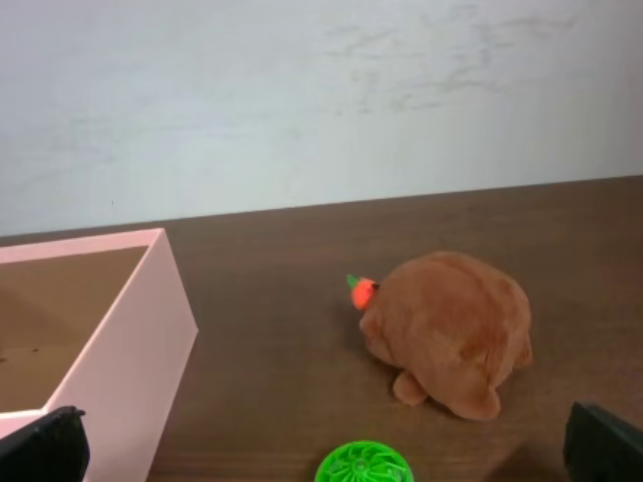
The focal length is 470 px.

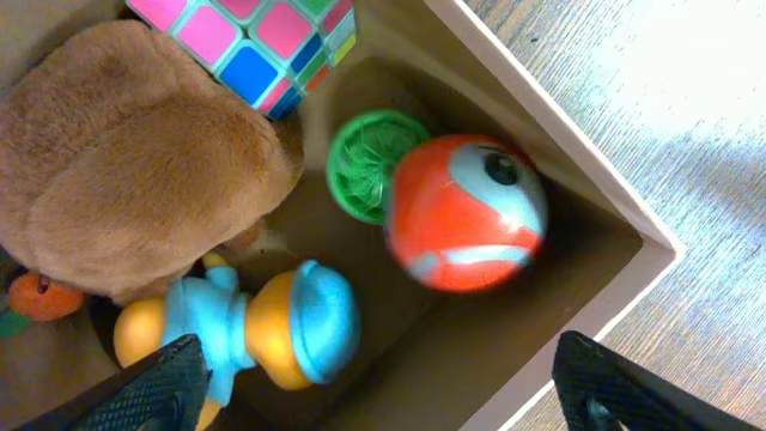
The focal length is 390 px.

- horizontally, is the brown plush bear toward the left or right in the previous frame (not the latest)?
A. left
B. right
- B. right
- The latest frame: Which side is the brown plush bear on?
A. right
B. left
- B. left
